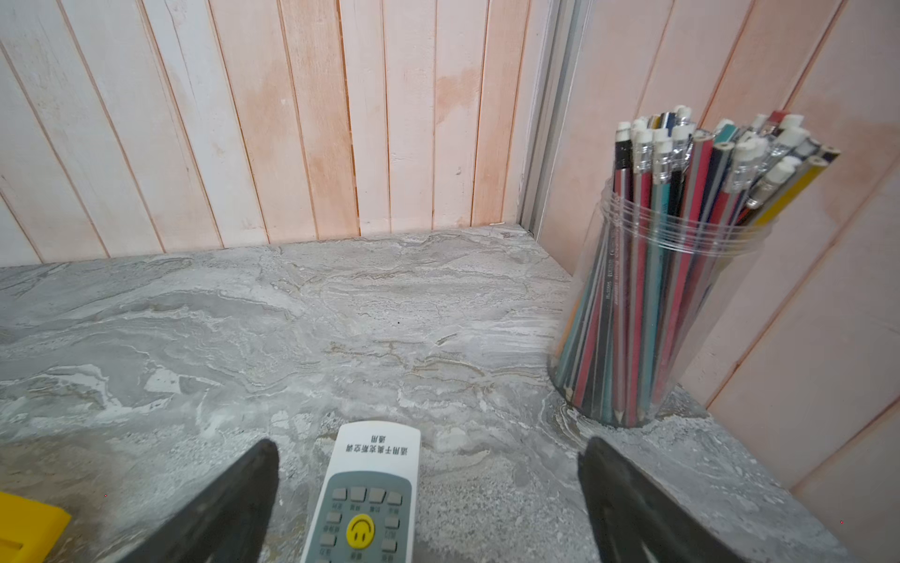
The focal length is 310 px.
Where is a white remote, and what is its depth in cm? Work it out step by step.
Pixel: (363, 519)
Endpoints: (321, 490), (416, 497)
Span in the image = √((416 - 321)² + (497 - 490)²) = 95 px
Real span ≈ 5.4 cm
Depth = focal length × real span / span in the image = 310 × 5.4 / 95 = 17.6 cm
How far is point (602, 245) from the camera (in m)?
0.200
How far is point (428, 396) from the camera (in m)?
0.249
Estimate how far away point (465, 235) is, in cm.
47.3
